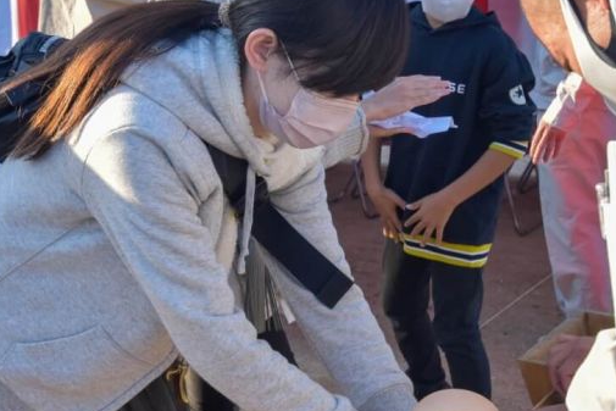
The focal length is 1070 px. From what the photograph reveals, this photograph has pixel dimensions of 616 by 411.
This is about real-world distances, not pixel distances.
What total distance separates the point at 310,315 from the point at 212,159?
1.42 ft

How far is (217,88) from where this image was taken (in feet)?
5.09

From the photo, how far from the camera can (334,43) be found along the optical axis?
1.51 meters

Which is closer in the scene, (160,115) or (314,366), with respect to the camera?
(160,115)

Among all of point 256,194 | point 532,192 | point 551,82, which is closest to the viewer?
point 256,194

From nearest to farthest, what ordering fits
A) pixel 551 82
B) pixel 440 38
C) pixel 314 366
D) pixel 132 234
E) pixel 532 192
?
pixel 132 234 < pixel 440 38 < pixel 314 366 < pixel 551 82 < pixel 532 192

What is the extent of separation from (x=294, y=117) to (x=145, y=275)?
1.09 ft

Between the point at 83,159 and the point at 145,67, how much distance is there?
6.3 inches

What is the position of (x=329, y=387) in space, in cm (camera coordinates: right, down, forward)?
(8, 69, 403)

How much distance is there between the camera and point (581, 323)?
2.80 m

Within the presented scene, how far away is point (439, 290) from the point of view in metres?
3.37

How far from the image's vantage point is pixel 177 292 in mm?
1498

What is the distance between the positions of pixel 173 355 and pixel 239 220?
24 cm

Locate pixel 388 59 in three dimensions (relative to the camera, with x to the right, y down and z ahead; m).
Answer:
(0.12, -0.21, 1.56)

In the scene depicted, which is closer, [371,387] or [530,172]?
[371,387]

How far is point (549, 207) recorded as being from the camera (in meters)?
4.67

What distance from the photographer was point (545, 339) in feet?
8.58

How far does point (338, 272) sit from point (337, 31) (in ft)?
1.71

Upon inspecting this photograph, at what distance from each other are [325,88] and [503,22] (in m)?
5.84

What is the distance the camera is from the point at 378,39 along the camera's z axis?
1529mm

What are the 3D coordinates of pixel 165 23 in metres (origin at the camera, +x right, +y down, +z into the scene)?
(-0.21, -0.27, 1.59)

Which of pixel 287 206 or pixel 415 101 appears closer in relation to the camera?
pixel 287 206

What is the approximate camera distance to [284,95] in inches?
62.6
